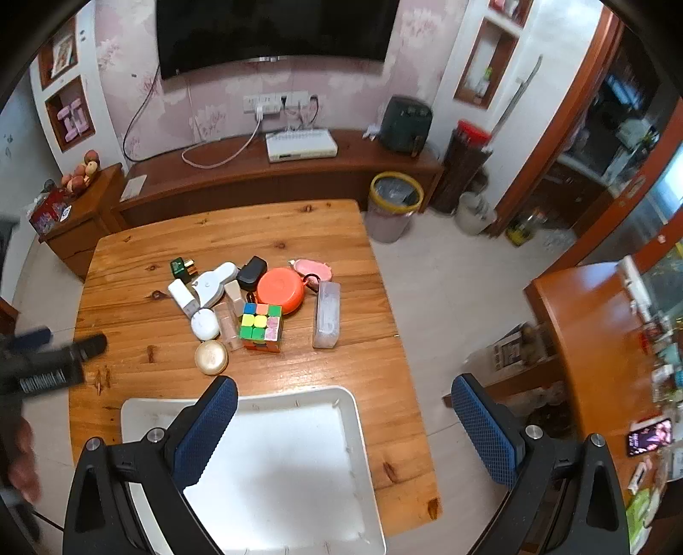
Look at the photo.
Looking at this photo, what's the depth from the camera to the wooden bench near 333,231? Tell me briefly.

19.8 in from the camera.

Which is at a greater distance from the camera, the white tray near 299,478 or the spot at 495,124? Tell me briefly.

I'd go with the spot at 495,124.

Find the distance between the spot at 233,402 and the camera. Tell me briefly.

4.0 in or so.

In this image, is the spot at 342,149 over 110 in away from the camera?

no

